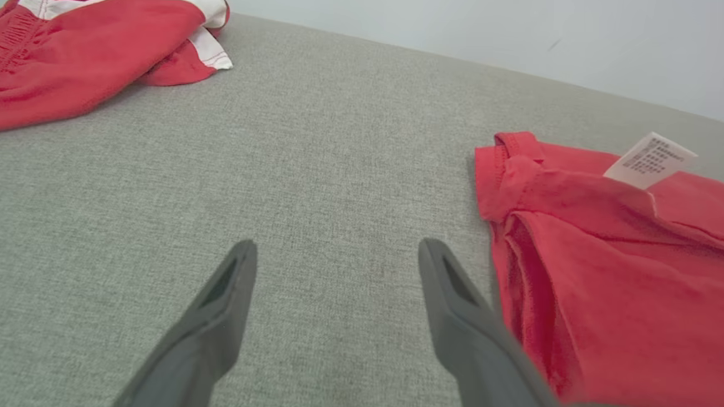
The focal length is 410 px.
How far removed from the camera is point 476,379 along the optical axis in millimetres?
72

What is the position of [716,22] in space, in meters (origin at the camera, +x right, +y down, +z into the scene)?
(0.483, -0.248, 0.582)

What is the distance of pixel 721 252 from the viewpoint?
0.234 meters

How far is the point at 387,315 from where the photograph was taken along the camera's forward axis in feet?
0.587

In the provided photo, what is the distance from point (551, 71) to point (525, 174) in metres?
0.499

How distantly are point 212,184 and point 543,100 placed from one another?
0.302m

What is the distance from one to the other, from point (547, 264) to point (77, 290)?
205 millimetres

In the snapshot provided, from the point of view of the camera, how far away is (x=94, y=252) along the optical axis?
0.173 meters

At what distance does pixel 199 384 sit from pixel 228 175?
165 millimetres

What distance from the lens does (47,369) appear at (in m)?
0.137

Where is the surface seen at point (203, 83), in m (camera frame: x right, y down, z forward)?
(-0.112, -0.085, 0.287)

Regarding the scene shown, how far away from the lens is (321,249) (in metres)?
0.197

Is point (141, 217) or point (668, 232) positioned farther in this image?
point (668, 232)

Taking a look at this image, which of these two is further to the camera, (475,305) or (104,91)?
(104,91)

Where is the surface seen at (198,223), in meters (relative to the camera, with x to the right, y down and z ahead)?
(-0.081, 0.010, 0.194)

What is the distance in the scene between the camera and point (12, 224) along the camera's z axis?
17.5 cm

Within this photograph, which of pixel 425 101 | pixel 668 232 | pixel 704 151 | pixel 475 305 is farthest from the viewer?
pixel 704 151

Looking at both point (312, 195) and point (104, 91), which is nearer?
point (312, 195)

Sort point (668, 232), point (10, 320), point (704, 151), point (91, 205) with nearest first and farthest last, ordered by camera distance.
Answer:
point (10, 320) → point (91, 205) → point (668, 232) → point (704, 151)

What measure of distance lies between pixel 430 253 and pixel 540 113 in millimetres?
289

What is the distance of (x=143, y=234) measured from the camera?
184mm

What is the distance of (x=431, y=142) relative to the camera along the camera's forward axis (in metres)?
0.275

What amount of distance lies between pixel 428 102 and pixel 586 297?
188mm
